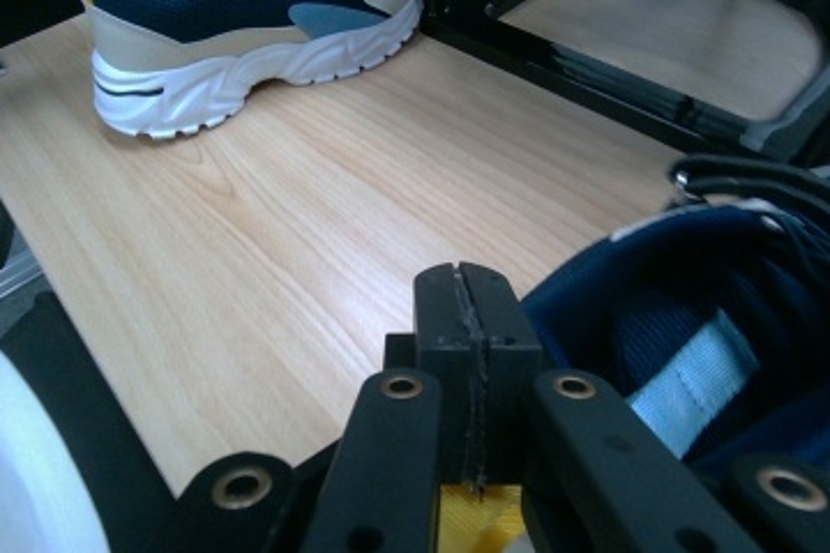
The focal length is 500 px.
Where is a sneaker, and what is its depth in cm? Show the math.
Position in the image: (185, 51)
Endpoints: (95, 69), (360, 69)
Span in the image = 360 - 95 = 265 px
Real span ~ 15.6 cm
Depth = focal length * real span / span in the image = 500 * 15.6 / 265 = 29.4 cm
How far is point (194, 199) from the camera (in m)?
0.28
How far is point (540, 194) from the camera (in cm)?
25.8
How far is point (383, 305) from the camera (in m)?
0.23
